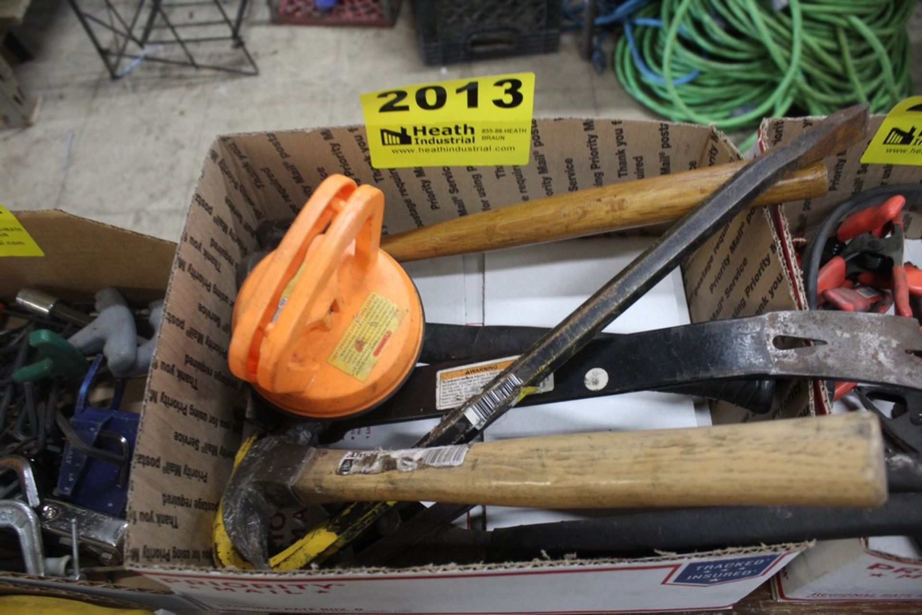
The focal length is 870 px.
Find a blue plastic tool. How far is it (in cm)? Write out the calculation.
Pixel: (104, 436)
Endpoints: (95, 510), (103, 357)
Span in pixels = sqrt((103 - 95)^2 + (510 - 357)^2) = 153 px
Actual span ≈ 9.9 cm
Depth = focal length * actual span / span in pixels = 870 * 9.9 / 153 = 56.3 cm
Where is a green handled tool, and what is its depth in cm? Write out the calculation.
Pixel: (53, 358)
Endpoints: (13, 372), (82, 353)
Span in pixels = sqrt((82 - 13)^2 + (372 - 353)^2) = 72 px
Actual span ≈ 4.7 cm
Depth = focal length * actual span / span in pixels = 870 * 4.7 / 72 = 56.8 cm
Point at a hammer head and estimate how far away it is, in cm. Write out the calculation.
Pixel: (265, 488)
Endpoints: (238, 551), (295, 424)
Span in pixels = sqrt((295 - 238)^2 + (551 - 424)^2) = 139 px
Actual span ≈ 7.5 cm
Depth = focal length * actual span / span in pixels = 870 * 7.5 / 139 = 46.9 cm
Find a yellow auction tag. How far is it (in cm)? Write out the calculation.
Pixel: (452, 123)
Endpoints: (369, 130), (531, 114)
Span in pixels = sqrt((531 - 369)^2 + (130 - 114)^2) = 163 px
Actual span ≈ 9.7 cm
Depth = focal length * actual span / span in pixels = 870 * 9.7 / 163 = 51.8 cm
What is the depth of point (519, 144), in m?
0.53
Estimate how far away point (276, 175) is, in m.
0.58
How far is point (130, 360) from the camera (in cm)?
57.1
